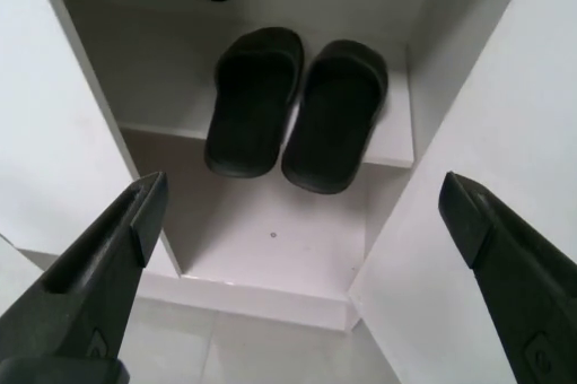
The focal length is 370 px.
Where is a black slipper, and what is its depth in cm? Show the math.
Location: (259, 67)
Edge pixels: (217, 96), (290, 107)
Size in the image = √((290 − 217)² + (107 − 96)²) = 74 px
Actual size ≈ 6.9 cm
Distance = focal length × actual size ÷ size in the image = 370 × 6.9 ÷ 74 = 34.5 cm
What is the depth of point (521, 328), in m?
0.086
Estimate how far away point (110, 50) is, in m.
0.418
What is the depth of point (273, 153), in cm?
33.0
